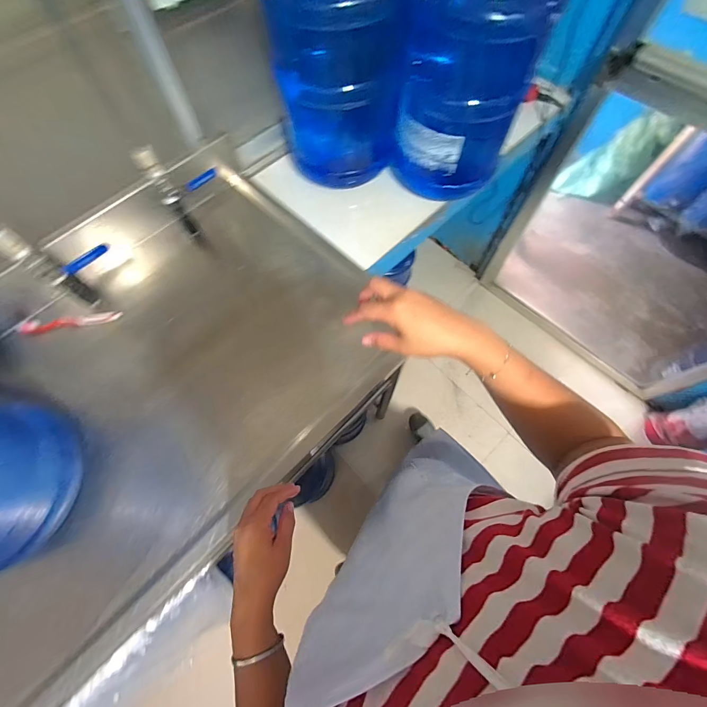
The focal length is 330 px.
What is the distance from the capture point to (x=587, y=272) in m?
1.798

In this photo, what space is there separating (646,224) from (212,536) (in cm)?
248.6

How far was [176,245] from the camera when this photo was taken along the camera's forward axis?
0.743 metres

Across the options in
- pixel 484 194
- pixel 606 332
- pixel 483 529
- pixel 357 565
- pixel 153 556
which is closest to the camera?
pixel 483 529

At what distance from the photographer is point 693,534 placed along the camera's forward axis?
0.174 meters

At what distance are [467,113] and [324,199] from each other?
42.1cm

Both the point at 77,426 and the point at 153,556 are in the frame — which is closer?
the point at 153,556

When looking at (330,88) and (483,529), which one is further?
(330,88)

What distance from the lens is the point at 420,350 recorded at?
0.363 metres

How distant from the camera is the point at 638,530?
0.623 feet

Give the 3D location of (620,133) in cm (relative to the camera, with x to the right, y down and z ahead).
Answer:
(137.5, -113.5, 168.9)

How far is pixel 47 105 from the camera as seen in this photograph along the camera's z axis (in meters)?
0.682

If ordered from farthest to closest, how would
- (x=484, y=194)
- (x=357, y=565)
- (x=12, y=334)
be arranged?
(x=484, y=194) > (x=12, y=334) > (x=357, y=565)

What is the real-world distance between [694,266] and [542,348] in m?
0.960

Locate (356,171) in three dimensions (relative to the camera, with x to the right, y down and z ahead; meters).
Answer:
(0.009, -0.458, 0.825)

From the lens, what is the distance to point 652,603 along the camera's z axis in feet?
0.530

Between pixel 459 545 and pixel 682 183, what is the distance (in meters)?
2.134

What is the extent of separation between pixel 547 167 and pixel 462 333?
1089 millimetres

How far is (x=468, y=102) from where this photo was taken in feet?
2.119

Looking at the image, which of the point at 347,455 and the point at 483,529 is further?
the point at 347,455

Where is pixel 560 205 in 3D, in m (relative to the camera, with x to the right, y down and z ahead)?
(1.173, -0.834, 1.853)

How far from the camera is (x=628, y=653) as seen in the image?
15.4 cm

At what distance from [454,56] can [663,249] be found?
195.7cm
